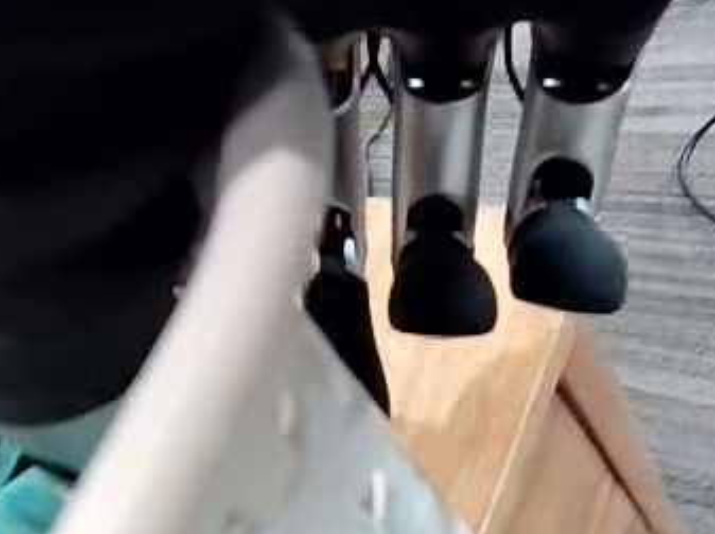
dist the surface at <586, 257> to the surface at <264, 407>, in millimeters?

About 74mm.

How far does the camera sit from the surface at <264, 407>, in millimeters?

About 64mm.

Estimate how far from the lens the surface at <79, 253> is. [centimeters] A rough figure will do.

About 6cm.

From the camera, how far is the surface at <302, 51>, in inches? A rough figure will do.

About 3in.

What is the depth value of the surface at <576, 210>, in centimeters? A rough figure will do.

About 12cm.

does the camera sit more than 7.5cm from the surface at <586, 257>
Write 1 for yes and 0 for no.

1

